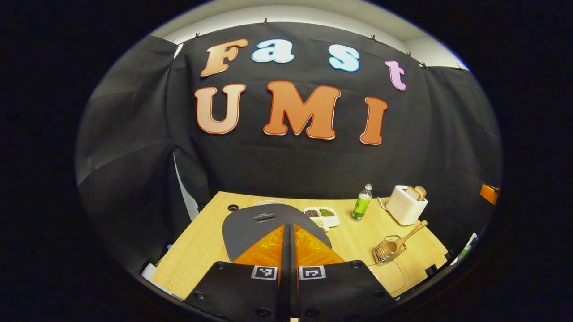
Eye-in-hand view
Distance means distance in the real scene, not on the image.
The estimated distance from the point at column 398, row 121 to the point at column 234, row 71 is 99.5 centimetres.
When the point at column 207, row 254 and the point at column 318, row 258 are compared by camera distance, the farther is the point at column 207, row 254.
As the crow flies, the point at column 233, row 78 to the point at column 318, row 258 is 84.5 centimetres.
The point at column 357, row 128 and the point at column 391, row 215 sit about 57.7 centimetres from each other.
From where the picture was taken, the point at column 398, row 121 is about 63.2 centimetres away.
